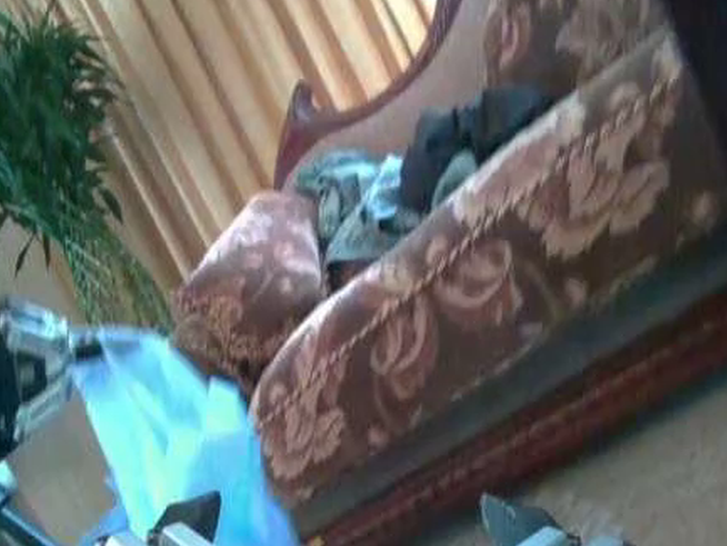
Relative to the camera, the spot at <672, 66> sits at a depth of 32.8 in.
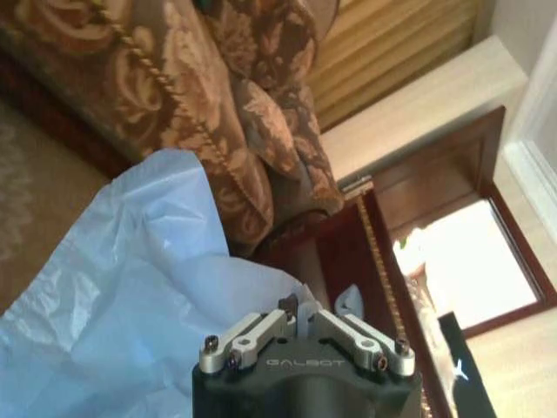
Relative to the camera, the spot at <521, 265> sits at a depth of 104.9 in.
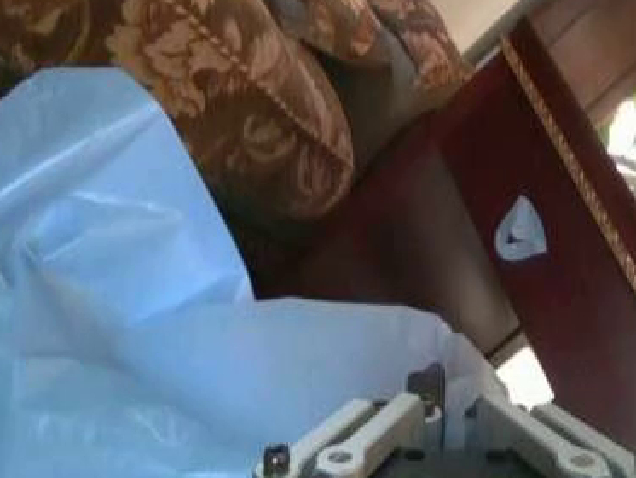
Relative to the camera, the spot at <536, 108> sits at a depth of 25.5 in.
